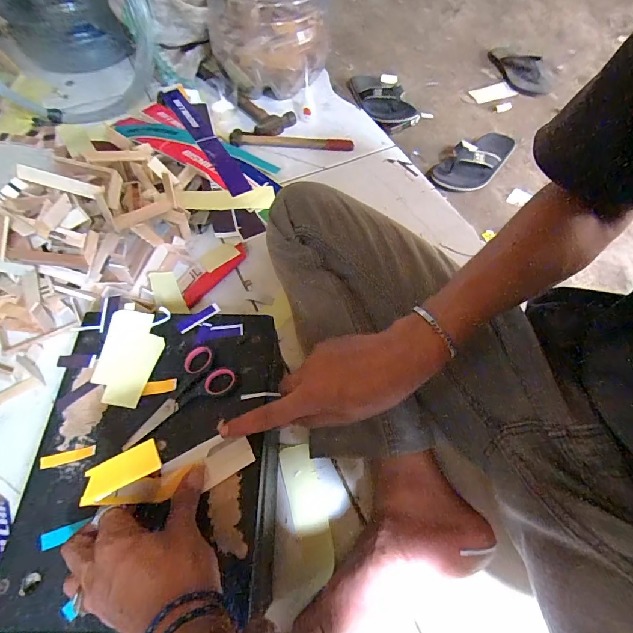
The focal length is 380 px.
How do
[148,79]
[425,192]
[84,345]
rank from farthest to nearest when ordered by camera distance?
1. [148,79]
2. [425,192]
3. [84,345]

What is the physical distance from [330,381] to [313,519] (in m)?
0.21

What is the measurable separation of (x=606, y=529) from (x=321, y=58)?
0.90 metres

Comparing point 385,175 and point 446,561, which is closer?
point 446,561

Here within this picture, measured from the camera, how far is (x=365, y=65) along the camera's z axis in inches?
45.31

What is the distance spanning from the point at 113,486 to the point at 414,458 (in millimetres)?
310

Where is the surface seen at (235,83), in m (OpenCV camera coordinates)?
(-0.164, -0.475, 0.798)

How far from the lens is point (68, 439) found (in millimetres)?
351

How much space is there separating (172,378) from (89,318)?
0.12m

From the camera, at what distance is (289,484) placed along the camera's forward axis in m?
0.46

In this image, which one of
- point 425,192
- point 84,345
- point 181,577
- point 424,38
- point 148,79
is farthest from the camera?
point 424,38

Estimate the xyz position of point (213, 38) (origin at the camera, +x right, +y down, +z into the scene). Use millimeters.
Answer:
(-196, -527, 745)

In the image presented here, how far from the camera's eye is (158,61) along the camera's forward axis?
785 millimetres

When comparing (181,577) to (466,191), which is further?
(466,191)

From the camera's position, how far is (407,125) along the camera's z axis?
3.228ft

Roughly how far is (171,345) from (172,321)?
29 millimetres

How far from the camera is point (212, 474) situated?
1.105 ft

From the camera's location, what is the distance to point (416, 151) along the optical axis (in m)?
0.94

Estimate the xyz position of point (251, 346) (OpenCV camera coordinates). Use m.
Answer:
(-0.067, 0.032, 0.399)

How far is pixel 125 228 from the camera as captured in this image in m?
0.54

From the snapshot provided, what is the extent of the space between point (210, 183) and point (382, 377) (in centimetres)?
48.8

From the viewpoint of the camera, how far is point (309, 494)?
45.2 cm

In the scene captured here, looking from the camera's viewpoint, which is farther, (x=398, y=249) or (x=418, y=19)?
(x=418, y=19)
